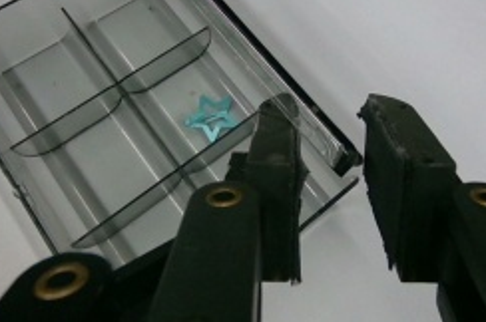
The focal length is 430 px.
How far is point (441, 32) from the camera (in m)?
0.291
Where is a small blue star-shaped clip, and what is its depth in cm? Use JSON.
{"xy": [214, 120], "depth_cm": 24.9}
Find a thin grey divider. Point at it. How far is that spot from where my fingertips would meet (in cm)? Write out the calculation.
Where the fingertips would meet: at (330, 129), depth: about 11.2 cm
Thin grey divider: at (142, 80), depth: about 24.3 cm
Ahead = object depth - fingertip depth = 24.3 - 11.2 = 13.1 cm
Right of the fingertips: about -9.5 cm
Down from the fingertips: about -2.0 cm
Straight-line distance = sqrt(ahead^2 + right^2 + down^2) = sqrt(13.1^2 + (-9.5)^2 + (-2.0)^2) = 16.3 cm
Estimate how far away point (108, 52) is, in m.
0.263
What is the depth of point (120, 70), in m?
0.259
